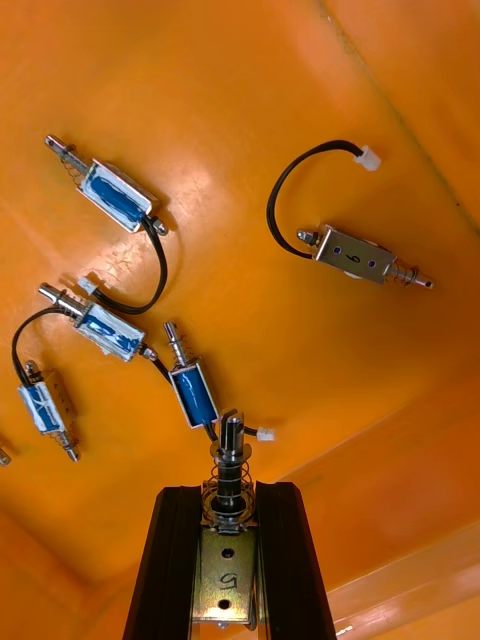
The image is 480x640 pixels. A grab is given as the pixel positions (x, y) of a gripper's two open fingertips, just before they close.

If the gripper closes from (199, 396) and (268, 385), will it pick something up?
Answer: No

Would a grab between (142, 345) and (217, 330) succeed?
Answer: No

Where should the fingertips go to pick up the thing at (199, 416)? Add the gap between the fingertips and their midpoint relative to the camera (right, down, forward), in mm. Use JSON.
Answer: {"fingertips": [[159, 386], [230, 369]], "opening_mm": 38, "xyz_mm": [-18, 33, 193]}

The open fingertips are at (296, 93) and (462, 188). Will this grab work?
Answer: No

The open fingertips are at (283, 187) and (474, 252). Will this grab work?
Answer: No

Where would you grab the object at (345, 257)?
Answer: [[291, 114], [342, 309]]

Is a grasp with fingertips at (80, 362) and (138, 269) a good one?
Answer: Yes

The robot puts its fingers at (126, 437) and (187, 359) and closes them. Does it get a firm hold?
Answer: No

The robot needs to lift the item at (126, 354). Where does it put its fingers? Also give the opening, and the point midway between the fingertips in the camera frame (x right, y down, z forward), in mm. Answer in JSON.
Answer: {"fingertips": [[87, 345], [126, 285]], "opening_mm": 39, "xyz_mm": [-59, 3, 187]}

